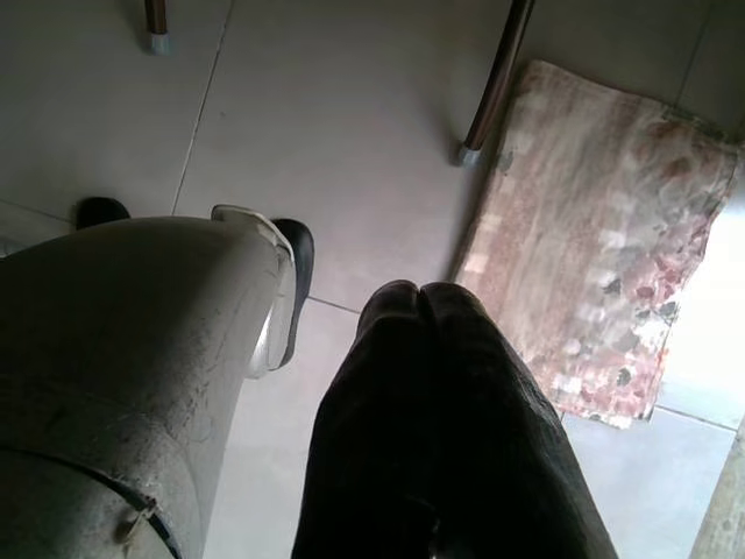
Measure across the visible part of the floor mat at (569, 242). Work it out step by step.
Physical span ≈ 31.1 cm
Endpoints: (478, 211), (687, 283)
Apparent span = √((687 - 478)² + (283 - 211)²) = 221 px
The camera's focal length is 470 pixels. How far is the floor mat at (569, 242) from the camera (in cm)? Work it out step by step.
Depth = focal length × physical span / apparent span = 470 × 31.1 / 221 = 66.1 cm
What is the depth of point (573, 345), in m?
0.65
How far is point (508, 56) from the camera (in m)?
0.50
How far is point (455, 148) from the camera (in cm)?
62.2
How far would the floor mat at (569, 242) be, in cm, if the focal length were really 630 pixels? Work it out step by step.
Depth = focal length × physical span / apparent span = 630 × 31.1 / 221 = 88.7 cm
